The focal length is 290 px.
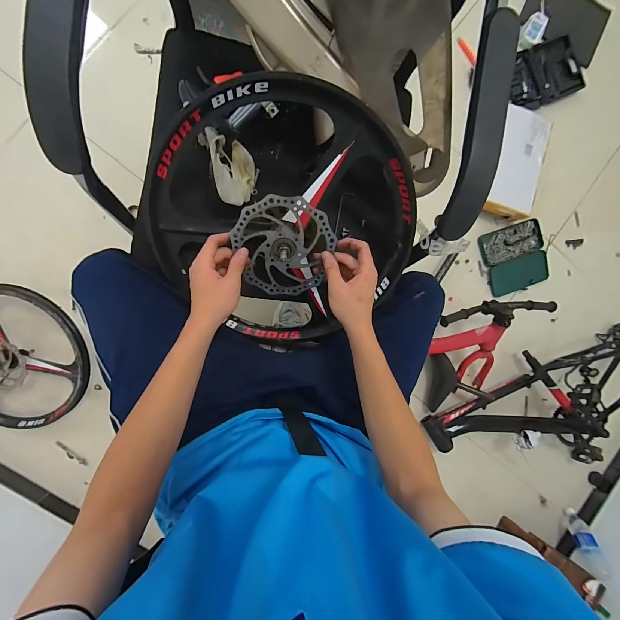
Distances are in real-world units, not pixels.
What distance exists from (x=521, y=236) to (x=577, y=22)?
83.3 cm

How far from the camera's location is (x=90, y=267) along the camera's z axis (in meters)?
0.478

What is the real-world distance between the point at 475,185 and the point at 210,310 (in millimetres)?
382

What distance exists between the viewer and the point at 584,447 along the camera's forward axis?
1.120m

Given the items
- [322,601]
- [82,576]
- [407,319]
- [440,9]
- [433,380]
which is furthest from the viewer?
[433,380]

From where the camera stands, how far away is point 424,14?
367 mm

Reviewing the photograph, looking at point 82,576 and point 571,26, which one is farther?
point 571,26

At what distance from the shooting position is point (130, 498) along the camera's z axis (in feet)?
1.008

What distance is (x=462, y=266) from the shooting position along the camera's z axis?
108.5 centimetres

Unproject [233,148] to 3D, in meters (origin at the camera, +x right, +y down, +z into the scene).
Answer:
(-0.133, -0.281, 0.508)

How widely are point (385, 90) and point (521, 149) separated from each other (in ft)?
3.045

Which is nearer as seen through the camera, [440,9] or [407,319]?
[440,9]

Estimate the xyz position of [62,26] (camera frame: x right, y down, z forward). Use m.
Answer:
(-0.247, -0.283, 0.291)

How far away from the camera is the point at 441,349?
3.343 ft

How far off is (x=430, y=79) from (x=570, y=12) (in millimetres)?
1329

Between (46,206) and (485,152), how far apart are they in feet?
3.532

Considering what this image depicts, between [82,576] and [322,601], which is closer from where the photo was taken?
[322,601]

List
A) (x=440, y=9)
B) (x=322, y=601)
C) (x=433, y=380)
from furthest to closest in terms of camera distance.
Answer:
(x=433, y=380)
(x=440, y=9)
(x=322, y=601)

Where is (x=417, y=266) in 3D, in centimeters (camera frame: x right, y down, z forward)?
(40.8, -16.5, 110.5)

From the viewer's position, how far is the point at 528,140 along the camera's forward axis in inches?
40.10

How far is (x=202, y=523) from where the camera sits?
0.279 m

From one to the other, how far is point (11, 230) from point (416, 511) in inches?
45.69

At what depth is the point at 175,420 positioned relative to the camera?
0.365 meters
